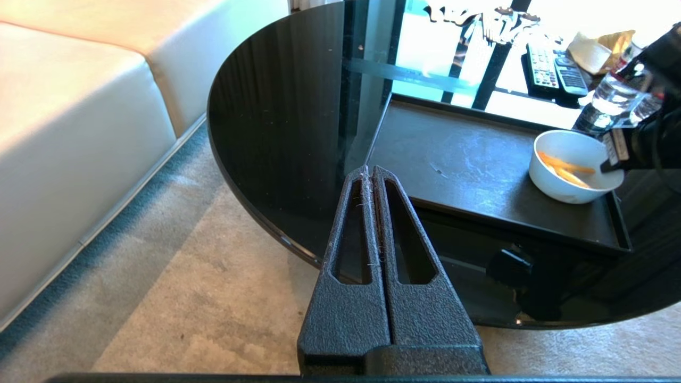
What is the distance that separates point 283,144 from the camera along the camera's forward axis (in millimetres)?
547

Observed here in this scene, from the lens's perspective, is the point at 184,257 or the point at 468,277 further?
the point at 184,257

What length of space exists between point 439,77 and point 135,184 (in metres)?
0.779

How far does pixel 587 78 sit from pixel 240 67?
0.733m

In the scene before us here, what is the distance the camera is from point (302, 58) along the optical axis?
2.386 feet

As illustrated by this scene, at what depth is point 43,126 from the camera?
623 millimetres

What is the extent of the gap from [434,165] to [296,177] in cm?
21.0

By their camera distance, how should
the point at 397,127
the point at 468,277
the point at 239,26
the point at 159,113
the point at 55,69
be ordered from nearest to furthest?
the point at 468,277 < the point at 397,127 < the point at 55,69 < the point at 159,113 < the point at 239,26

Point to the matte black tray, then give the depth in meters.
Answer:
(479, 165), 0.534 meters

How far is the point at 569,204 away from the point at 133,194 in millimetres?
943

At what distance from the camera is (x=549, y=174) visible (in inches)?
18.41

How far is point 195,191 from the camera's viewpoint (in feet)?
3.485

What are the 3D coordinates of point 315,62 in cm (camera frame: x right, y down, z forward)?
(-5.1, -28.1, 72.2)

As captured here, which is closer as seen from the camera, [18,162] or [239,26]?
[18,162]

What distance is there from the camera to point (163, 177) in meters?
1.097

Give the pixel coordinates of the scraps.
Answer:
[566,169]

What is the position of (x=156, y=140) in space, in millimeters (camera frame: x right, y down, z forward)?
(-485, -152, 918)

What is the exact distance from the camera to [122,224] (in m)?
0.983

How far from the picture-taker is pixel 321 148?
1.798 feet
